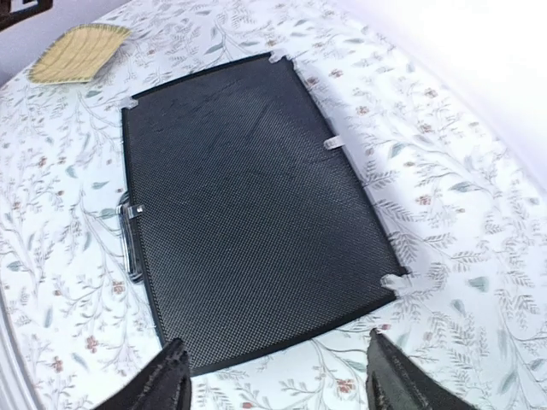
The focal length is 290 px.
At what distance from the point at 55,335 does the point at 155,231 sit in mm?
200

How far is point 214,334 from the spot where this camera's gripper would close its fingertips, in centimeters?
12.3

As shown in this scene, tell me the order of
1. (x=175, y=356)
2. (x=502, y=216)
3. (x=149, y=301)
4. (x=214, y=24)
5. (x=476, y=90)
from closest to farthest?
(x=175, y=356) → (x=149, y=301) → (x=502, y=216) → (x=476, y=90) → (x=214, y=24)

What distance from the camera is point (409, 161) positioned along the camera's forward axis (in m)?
0.32

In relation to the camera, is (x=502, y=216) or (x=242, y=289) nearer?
(x=242, y=289)

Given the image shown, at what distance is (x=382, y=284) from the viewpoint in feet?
0.68

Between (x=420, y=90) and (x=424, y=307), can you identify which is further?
(x=420, y=90)

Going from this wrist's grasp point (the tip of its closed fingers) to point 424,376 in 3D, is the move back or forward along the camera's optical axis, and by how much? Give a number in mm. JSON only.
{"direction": "back", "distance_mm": 31}

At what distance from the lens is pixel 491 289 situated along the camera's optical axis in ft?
0.85

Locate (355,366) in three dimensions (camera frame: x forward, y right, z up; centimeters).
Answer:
(23.8, 7.7, -15.5)

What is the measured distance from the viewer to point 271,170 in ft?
0.82

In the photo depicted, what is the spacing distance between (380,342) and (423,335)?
0.713 ft

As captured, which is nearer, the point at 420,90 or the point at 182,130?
the point at 182,130

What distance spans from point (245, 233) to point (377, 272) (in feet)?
0.35

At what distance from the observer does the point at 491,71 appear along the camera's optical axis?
12.03 inches

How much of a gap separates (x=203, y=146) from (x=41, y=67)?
46.5 cm

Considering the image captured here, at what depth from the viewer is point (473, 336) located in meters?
0.24

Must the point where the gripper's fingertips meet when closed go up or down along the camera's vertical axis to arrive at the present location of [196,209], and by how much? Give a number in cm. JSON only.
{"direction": "up", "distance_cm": 4.7}

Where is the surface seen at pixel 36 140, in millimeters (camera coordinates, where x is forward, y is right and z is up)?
(355, -386, 101)

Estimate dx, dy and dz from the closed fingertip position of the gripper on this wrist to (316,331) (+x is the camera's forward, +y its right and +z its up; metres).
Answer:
(0.104, 0.029, -0.042)

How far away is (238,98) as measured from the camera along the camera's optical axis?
0.927ft

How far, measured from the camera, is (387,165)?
0.32 m

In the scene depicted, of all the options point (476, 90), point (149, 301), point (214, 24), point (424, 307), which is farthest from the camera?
point (214, 24)

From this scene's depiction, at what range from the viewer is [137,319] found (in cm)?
25.8

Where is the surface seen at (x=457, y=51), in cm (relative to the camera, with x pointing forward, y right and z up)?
(33.6, 27.4, 22.7)

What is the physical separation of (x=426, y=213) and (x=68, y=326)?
425 millimetres

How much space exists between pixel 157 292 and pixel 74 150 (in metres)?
0.27
